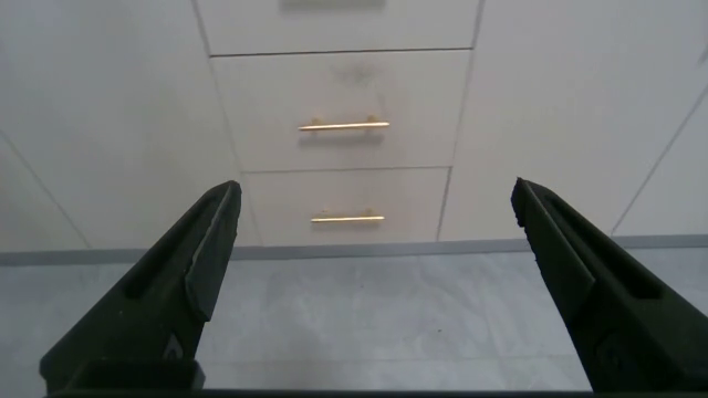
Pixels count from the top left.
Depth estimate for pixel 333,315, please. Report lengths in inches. 31.8 in
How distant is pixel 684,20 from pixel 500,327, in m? 0.630 m
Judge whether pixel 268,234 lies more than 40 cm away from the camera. yes
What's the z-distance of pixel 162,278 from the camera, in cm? 8.4 cm
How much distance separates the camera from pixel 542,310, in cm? 80.0 cm
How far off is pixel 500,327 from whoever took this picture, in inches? 30.6 in
